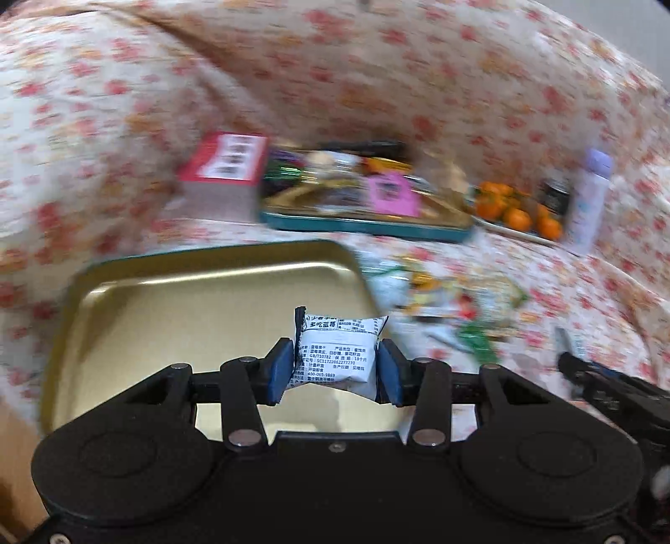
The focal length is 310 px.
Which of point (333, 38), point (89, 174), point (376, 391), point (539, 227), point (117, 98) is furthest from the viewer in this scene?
point (539, 227)

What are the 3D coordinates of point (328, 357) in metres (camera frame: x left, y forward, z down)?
(0.004, 0.139, 0.039)

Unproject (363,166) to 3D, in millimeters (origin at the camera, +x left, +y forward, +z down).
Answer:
(-36, 442, -157)

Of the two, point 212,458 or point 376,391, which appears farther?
point 376,391

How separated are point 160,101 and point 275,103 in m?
0.204

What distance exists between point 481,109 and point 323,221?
1.069 ft

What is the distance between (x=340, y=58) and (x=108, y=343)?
460 mm

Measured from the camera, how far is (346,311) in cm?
30.9

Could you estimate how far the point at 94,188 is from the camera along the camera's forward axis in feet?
0.760

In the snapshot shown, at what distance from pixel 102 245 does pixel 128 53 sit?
0.835 ft

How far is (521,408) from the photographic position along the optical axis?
0.063 m

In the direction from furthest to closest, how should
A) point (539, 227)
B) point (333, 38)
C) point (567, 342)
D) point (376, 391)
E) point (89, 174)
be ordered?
point (539, 227), point (333, 38), point (567, 342), point (89, 174), point (376, 391)

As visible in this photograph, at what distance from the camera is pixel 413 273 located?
0.358 metres

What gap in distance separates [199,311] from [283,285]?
9.1cm

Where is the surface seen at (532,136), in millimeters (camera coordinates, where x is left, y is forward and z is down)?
(-341, 435, -239)

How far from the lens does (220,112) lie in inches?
16.78

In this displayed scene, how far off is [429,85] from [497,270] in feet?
0.963

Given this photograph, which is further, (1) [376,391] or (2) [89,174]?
(2) [89,174]

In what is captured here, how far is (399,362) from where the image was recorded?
0.366 feet

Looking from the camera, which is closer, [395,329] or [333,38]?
[395,329]

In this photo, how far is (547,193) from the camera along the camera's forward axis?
488 mm

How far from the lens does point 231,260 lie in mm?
318

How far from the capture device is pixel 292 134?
0.500m
